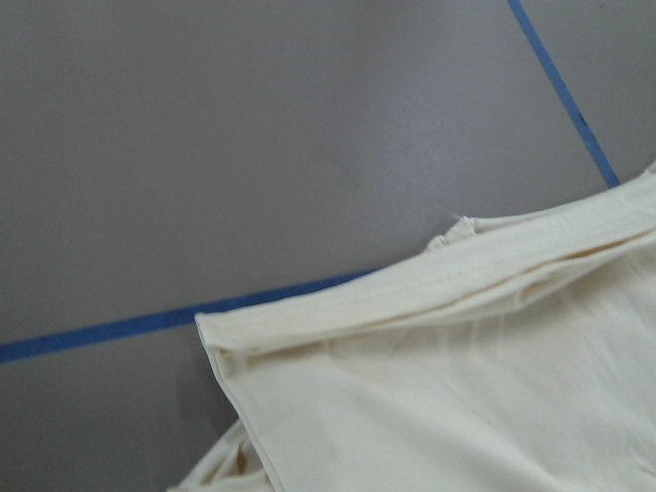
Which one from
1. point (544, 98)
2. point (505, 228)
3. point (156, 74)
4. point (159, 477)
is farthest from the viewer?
point (544, 98)

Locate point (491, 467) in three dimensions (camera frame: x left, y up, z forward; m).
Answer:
(-0.080, -0.108, 0.234)

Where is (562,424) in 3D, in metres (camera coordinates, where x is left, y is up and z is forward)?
(-0.122, -0.092, 0.248)

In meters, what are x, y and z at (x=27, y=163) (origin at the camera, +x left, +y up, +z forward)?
(0.180, 0.051, 0.284)

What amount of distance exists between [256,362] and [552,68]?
0.980ft

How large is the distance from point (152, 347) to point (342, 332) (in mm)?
100

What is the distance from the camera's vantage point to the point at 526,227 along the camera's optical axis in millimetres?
290

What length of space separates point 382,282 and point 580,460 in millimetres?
135

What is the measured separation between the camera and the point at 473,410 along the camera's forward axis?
0.810 ft

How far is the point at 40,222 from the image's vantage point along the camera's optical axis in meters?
0.27

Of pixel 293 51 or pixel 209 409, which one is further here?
pixel 293 51

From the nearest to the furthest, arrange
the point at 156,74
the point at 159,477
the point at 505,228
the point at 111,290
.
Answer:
the point at 159,477
the point at 111,290
the point at 505,228
the point at 156,74

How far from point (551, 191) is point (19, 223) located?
323 mm

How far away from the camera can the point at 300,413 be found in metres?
0.24

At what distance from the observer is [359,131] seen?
1.030 ft

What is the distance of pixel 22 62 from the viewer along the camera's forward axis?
31.1 centimetres

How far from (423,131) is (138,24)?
21.2 cm

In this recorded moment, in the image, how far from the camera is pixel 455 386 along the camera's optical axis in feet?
0.83

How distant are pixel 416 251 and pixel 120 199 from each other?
0.18 metres

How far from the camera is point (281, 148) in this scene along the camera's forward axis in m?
0.30

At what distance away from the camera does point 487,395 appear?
0.825ft

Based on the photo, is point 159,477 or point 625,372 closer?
point 159,477

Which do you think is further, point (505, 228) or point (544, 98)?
point (544, 98)
